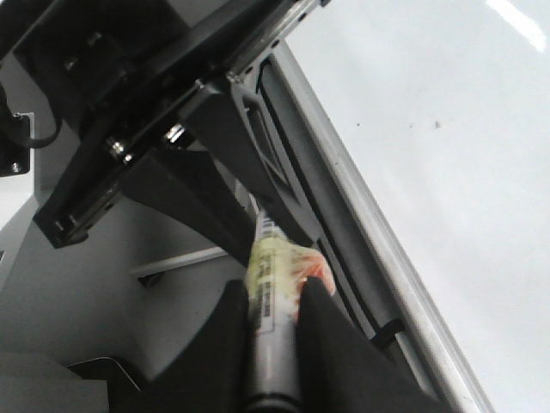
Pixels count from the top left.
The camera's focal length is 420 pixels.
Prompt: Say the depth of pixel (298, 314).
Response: Roughly 10.3 centimeters.

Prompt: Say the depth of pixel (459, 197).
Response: Roughly 28.5 centimeters.

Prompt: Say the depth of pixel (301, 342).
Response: Roughly 9.5 centimeters.

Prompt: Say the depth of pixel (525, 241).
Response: Roughly 25.2 centimeters.

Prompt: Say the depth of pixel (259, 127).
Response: Roughly 22.1 centimeters.

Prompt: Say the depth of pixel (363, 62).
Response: Roughly 36.1 centimeters.

